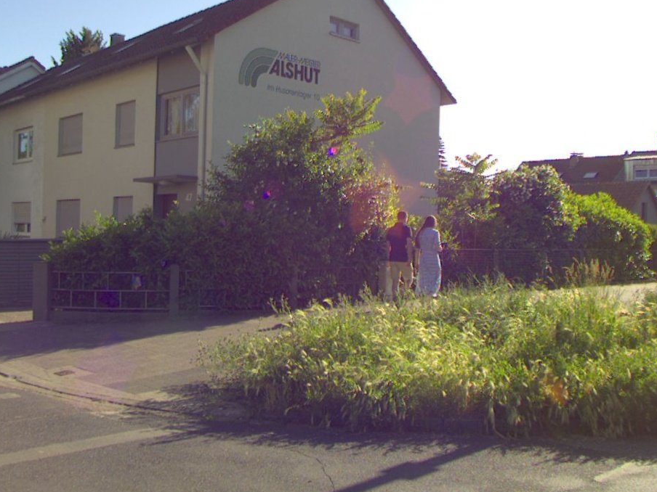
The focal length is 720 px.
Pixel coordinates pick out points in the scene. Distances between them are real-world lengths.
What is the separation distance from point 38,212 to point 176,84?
898cm

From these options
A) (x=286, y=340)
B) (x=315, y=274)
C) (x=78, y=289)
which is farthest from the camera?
(x=315, y=274)

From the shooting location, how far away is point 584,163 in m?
77.5

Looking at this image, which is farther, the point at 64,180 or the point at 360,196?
the point at 64,180

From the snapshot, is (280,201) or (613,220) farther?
(613,220)

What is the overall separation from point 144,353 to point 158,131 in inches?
472

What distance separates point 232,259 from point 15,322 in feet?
12.4

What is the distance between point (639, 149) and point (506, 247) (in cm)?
6135

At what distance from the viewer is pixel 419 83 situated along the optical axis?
79.8 feet

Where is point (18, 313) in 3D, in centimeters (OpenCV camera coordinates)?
(-569, 121, 1257)

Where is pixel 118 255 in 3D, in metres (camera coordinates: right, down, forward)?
(-3.50, 0.16, 11.68)

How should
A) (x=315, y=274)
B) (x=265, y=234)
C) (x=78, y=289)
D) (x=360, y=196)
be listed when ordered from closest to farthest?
(x=78, y=289) < (x=265, y=234) < (x=315, y=274) < (x=360, y=196)

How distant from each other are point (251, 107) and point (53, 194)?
29.9ft

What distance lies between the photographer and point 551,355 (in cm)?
729

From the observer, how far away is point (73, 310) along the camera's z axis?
1158 cm

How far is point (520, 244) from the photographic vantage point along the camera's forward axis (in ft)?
65.3

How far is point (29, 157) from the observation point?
25688 millimetres

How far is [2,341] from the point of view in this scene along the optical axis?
962 centimetres

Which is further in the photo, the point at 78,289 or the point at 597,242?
the point at 597,242

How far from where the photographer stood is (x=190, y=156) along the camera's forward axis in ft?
61.4

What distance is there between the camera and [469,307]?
343 inches

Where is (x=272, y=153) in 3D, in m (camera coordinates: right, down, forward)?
(-1.04, -1.65, 13.29)

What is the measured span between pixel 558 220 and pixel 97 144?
44.4 feet
